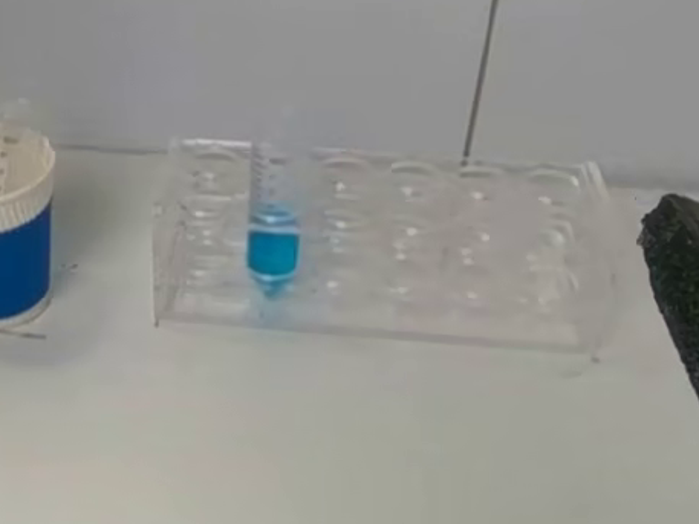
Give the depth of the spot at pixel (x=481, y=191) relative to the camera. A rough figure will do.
The spot at pixel (x=481, y=191) sits about 66 cm away.
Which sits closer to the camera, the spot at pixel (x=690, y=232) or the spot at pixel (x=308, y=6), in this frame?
I'd say the spot at pixel (x=690, y=232).
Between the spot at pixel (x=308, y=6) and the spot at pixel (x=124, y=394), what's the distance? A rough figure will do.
Best guess: 28 cm.
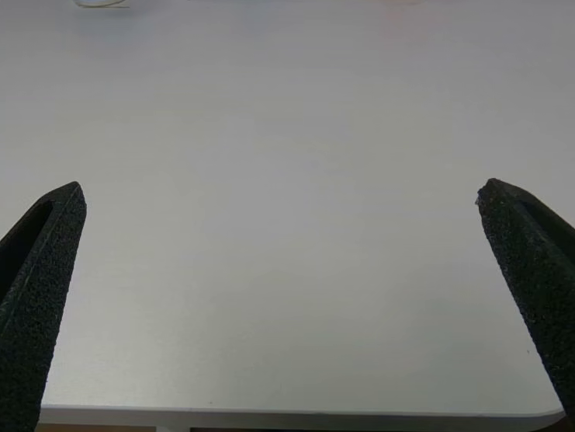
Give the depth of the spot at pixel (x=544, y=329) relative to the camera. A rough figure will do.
The spot at pixel (x=544, y=329) sits about 10 cm away.
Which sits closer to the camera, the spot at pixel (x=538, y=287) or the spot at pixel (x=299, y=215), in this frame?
I'd say the spot at pixel (x=538, y=287).
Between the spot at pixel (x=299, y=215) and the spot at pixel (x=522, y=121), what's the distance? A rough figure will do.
Best guess: 18 cm.
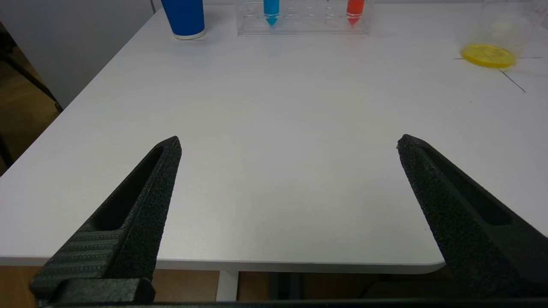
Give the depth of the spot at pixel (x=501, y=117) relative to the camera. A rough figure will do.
The spot at pixel (x=501, y=117) sits about 32 cm away.
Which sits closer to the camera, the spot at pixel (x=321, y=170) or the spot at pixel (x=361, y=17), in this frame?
I'd say the spot at pixel (x=321, y=170).
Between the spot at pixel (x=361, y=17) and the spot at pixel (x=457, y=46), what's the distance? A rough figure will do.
Best guess: 17 cm.
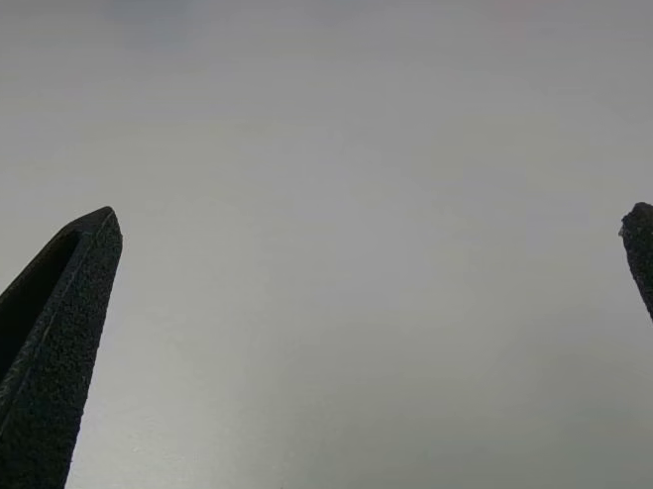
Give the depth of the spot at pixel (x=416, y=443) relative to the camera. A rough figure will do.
The spot at pixel (x=416, y=443) sits about 22 cm away.
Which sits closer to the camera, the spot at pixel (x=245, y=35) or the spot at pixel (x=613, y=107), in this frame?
I'd say the spot at pixel (x=613, y=107).
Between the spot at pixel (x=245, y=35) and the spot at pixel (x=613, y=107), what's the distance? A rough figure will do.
Best guess: 24 cm.
